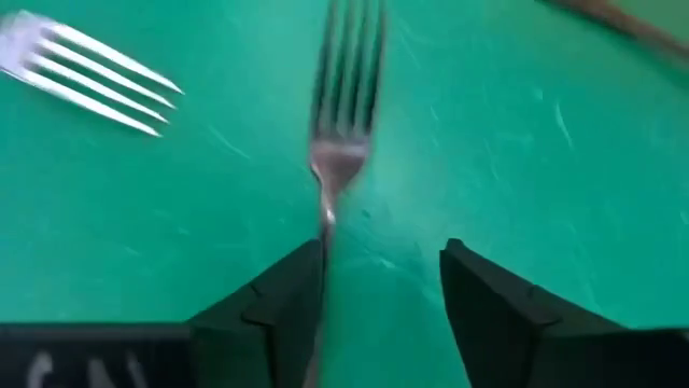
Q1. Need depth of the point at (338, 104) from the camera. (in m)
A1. 0.154

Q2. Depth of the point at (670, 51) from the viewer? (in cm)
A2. 16.3

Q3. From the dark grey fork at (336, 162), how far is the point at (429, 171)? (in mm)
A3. 40

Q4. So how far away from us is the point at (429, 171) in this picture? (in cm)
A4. 15.2

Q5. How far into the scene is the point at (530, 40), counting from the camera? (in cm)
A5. 16.3

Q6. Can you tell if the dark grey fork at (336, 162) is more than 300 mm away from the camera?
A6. nope

